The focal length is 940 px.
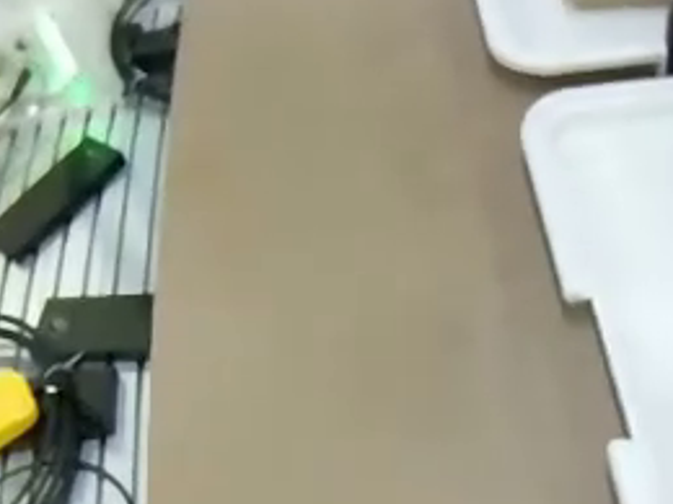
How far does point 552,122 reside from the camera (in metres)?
0.594

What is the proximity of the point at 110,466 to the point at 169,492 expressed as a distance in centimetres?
18.5

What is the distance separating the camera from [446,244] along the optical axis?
0.559 m

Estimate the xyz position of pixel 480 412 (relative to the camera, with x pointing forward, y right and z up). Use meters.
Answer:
(0.477, 0.073, -0.082)

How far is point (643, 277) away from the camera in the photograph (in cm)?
50.7

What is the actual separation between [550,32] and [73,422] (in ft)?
1.476

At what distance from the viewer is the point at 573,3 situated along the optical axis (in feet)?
2.257

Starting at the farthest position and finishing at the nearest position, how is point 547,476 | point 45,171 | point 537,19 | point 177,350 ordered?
1. point 45,171
2. point 537,19
3. point 177,350
4. point 547,476

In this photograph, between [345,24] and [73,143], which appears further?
[73,143]

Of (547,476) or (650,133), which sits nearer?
(547,476)

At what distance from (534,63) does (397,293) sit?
213 mm

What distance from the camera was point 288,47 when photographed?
0.729 metres

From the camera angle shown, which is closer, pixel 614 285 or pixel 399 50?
pixel 614 285

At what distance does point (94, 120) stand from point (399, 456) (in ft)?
1.956

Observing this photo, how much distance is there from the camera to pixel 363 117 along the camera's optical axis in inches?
25.68

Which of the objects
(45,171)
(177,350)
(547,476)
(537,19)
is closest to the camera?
(547,476)

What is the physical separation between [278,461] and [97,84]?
59.5cm

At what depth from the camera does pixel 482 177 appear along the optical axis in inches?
23.15

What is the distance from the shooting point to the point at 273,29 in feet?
2.471

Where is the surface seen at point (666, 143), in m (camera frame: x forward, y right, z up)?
(0.572, 0.206, 0.073)

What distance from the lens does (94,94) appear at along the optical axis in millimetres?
961

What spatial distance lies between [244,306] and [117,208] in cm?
30.7

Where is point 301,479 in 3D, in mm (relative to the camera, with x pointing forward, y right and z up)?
(477, -20, -116)
